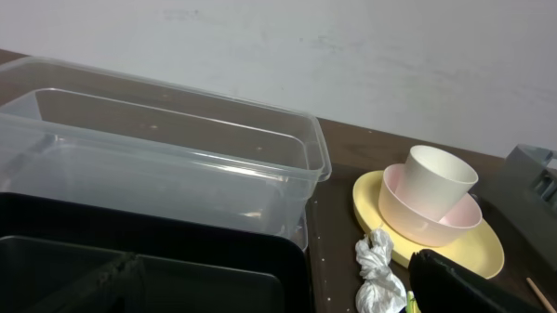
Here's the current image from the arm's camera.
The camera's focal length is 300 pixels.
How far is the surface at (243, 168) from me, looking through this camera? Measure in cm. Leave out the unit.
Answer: 25.1
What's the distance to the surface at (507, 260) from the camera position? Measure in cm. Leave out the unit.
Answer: 37.0
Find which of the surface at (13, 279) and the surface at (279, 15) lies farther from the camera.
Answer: surface at (279, 15)
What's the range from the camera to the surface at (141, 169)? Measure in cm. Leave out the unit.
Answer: 25.2
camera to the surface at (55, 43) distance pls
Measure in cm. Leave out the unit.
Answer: 55.9
